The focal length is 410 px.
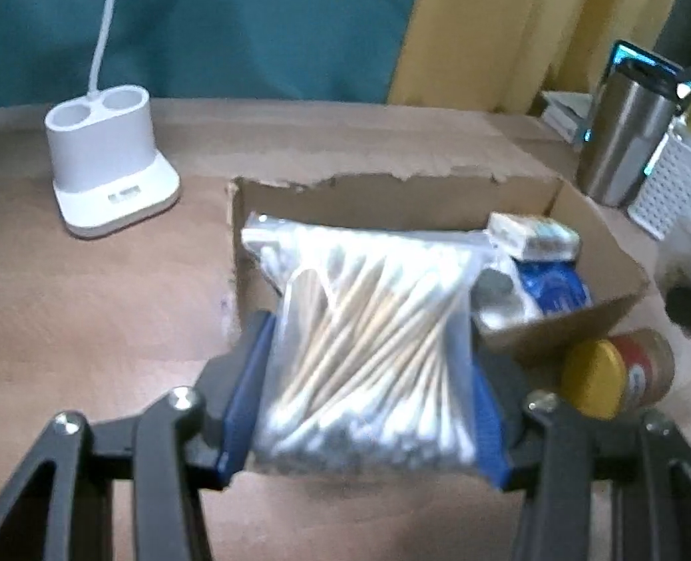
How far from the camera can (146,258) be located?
0.262 metres

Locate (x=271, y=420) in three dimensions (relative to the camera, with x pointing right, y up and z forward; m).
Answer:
(-0.017, -0.033, 0.091)

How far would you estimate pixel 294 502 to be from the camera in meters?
0.179

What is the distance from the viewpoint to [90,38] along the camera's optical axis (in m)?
0.327

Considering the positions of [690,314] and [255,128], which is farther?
[255,128]

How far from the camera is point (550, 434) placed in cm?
6.7

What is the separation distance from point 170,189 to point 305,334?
0.810 feet

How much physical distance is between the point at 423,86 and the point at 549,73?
0.816 ft

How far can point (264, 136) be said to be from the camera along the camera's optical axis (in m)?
0.392

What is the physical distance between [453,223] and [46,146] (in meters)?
0.397

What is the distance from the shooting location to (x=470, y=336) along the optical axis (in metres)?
0.104

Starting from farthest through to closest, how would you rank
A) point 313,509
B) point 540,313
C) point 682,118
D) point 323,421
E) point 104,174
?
point 682,118
point 104,174
point 540,313
point 313,509
point 323,421

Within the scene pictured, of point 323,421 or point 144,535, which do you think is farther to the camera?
point 323,421

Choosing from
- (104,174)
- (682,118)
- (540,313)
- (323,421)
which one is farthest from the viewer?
(682,118)

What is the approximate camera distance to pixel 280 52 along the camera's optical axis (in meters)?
0.403

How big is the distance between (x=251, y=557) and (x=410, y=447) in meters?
0.128

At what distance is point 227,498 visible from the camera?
174 mm

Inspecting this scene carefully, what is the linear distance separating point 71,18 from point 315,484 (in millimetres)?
486

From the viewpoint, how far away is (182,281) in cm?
25.5

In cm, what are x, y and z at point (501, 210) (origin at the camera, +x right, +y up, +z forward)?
(12.0, 5.1, 29.4)

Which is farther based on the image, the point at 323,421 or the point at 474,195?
the point at 474,195

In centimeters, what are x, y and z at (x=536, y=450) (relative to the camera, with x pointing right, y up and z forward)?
(3.6, -3.4, 6.8)

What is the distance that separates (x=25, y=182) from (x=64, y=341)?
0.189 metres
